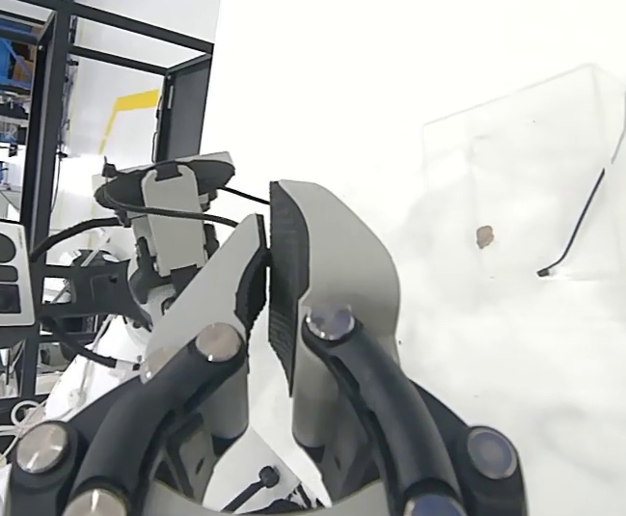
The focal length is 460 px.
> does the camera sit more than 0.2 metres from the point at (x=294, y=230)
no
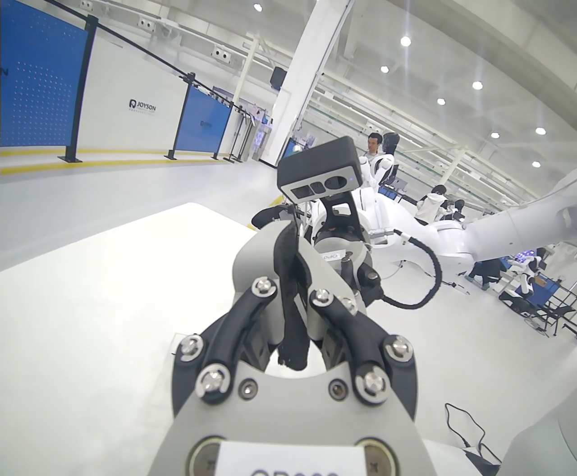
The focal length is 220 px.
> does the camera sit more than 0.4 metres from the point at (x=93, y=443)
no
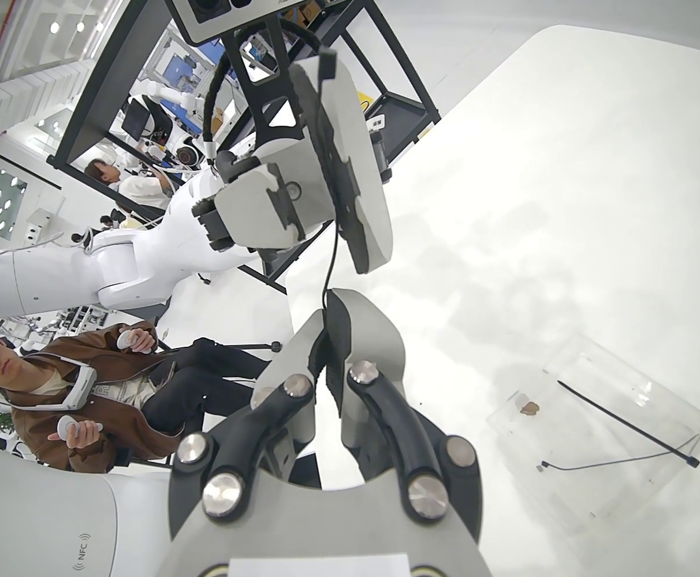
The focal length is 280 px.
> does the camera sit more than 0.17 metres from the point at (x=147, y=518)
yes
